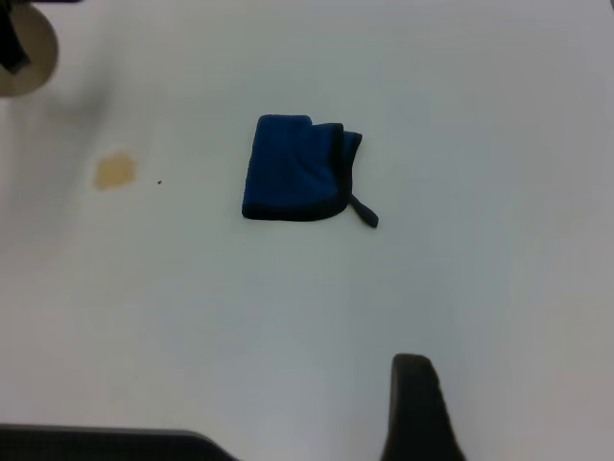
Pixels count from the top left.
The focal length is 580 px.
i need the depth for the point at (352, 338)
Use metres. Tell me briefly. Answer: Estimated at 0.492 m.
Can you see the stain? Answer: yes
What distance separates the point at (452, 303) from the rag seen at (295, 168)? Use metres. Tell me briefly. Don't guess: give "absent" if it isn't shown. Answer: That's roughly 0.198 m.
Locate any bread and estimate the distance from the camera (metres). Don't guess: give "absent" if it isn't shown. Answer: absent
